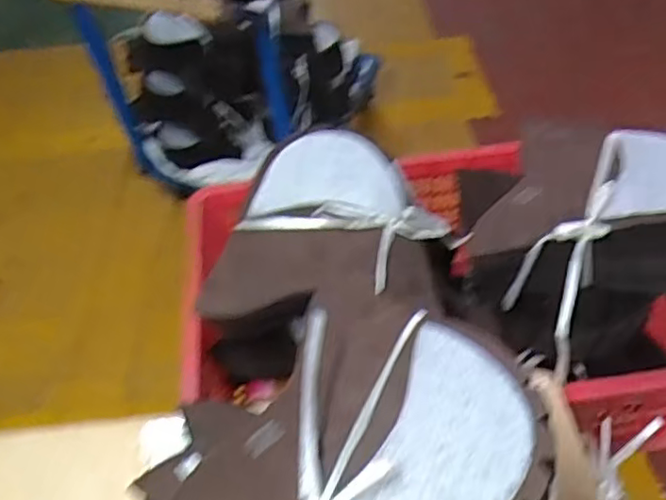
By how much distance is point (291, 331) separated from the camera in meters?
0.773

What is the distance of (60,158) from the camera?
5.870 ft

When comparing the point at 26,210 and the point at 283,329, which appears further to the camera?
the point at 26,210

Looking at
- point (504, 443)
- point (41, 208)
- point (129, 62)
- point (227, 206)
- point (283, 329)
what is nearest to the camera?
point (504, 443)

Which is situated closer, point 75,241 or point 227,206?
point 227,206

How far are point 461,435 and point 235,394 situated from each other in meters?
0.522

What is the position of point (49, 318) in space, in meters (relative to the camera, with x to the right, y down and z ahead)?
(-0.721, 0.174, 1.623)

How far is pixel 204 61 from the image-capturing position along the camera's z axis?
1.558 m

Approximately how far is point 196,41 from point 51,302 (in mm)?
759

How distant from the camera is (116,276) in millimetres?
1702

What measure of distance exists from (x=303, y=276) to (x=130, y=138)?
3.949ft

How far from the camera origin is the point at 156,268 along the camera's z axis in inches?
67.06

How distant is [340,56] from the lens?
5.754ft

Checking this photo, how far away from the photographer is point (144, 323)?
1.632 meters

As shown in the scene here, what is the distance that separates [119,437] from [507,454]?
36.7 cm

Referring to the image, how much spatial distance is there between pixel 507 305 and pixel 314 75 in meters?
1.123

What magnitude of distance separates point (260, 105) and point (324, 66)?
0.656 feet

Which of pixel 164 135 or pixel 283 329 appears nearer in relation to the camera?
pixel 283 329

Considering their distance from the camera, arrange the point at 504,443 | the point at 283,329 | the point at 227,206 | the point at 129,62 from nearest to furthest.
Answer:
the point at 504,443, the point at 283,329, the point at 227,206, the point at 129,62

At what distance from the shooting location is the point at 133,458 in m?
0.573

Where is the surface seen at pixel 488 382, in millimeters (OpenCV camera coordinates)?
(102, 87, 421)

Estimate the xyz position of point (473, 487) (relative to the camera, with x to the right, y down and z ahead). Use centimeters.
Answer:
(8.1, 13.8, 37.1)

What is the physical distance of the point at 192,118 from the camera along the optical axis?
1.612m
